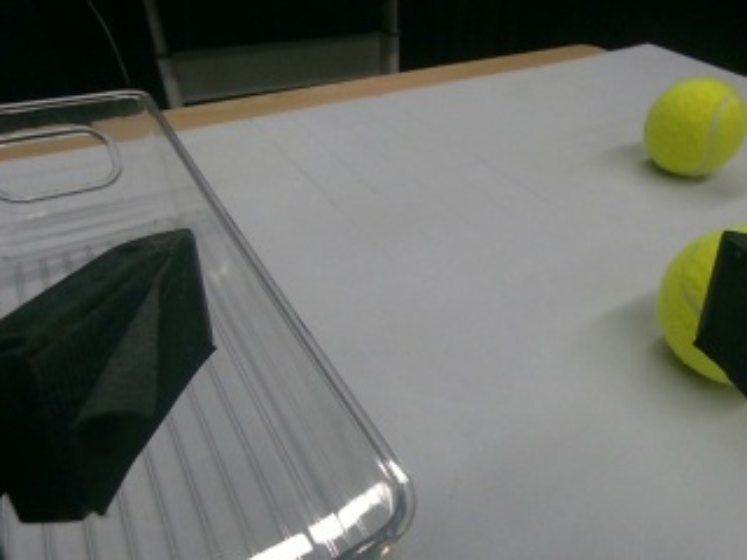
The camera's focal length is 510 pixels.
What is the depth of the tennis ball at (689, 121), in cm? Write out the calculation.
Actual size ≈ 6.3 cm
Opposite edges: (662, 93), (726, 158)
Size in pixels = √((726 - 662)² + (158 - 93)²) = 91 px
Depth = focal length × actual size / size in pixels = 510 × 6.3 / 91 = 35.3 cm
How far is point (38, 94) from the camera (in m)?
1.317
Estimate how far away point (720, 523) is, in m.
0.166
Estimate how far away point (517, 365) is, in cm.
21.7
